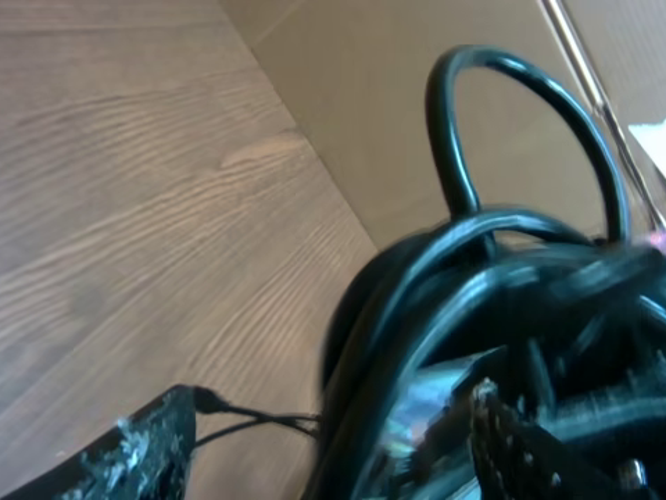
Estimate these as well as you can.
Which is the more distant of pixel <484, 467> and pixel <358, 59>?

Pixel <358, 59>

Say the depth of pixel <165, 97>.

~591 mm

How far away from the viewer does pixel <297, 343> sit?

~604 mm

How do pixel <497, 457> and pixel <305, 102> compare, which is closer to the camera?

Pixel <497, 457>

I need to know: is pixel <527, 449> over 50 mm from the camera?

Yep

